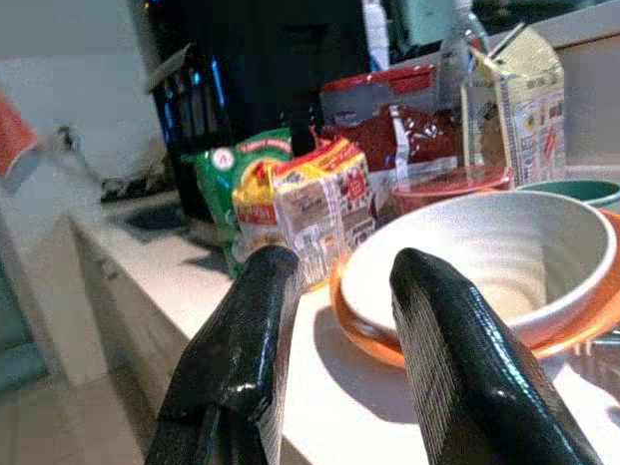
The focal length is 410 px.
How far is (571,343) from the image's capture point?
19.0 cm

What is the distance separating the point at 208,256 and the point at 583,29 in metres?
0.605

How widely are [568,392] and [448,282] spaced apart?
0.209 m

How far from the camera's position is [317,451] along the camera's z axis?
227 millimetres

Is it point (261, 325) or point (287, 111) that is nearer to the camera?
point (261, 325)

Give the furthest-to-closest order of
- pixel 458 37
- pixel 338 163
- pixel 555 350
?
pixel 458 37, pixel 338 163, pixel 555 350

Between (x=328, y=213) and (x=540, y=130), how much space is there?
298 mm

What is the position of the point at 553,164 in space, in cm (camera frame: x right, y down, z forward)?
(32.8, -9.2, 54.1)

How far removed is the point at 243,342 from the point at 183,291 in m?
0.478

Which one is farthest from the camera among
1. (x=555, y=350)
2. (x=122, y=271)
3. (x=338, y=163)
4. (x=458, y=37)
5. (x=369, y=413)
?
(x=122, y=271)

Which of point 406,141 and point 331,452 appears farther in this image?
point 406,141

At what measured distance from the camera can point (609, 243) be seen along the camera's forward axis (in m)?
0.212

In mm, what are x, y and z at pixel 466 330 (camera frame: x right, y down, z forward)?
(25, 16, 66)

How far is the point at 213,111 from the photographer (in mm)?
581

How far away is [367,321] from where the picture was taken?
0.770 ft

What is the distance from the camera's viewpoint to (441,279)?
8.0 centimetres

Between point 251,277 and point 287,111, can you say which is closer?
point 251,277

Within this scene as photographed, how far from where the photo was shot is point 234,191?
0.458 meters

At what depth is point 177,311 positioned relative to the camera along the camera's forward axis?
461 millimetres

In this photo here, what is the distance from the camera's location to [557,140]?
1.774 ft

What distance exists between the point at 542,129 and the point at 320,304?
0.364m

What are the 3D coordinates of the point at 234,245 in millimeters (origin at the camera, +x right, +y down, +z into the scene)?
(-93, 17, 498)

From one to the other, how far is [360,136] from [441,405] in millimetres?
468
